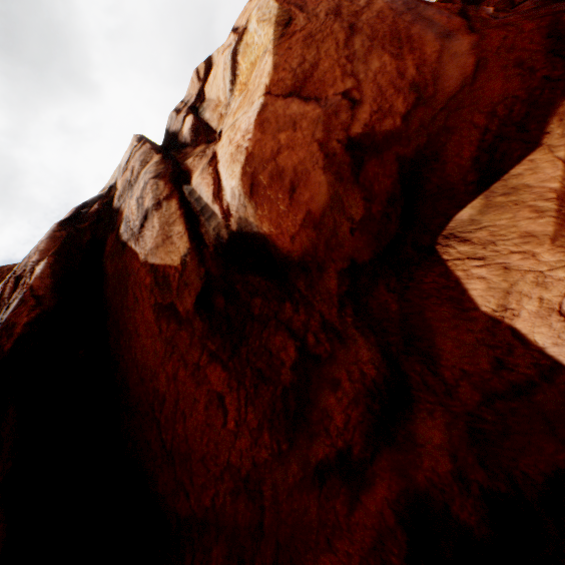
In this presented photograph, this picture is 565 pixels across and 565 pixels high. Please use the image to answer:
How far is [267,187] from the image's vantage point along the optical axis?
132 inches

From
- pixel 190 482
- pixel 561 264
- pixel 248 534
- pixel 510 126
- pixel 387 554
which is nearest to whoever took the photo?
pixel 561 264

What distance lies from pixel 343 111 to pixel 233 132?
53.6 inches

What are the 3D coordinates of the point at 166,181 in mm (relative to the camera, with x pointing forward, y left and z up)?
(4450, 1580, 1381)

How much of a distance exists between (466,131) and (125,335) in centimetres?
458

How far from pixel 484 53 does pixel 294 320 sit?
322cm

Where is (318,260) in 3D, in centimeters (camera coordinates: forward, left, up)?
(342, -38, 23)

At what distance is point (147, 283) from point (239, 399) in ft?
6.02

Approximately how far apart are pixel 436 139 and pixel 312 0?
2.72 metres

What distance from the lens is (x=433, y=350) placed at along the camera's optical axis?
272 cm

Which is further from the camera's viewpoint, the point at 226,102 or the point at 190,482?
the point at 226,102

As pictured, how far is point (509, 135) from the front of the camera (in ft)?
8.81

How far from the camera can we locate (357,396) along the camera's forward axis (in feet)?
9.97

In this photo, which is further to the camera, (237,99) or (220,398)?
(237,99)

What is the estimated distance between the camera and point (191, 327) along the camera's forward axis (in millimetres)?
3698

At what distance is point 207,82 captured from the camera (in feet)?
20.4

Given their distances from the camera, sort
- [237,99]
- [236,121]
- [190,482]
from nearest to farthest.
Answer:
[190,482] → [236,121] → [237,99]

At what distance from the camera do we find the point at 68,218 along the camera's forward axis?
5.99 meters

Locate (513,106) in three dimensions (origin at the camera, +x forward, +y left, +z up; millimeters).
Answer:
(2709, -2015, 1533)

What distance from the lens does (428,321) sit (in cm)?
281

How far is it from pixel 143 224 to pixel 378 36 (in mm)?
3650

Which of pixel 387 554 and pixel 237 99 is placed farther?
pixel 237 99

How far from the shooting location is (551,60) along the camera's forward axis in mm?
2606
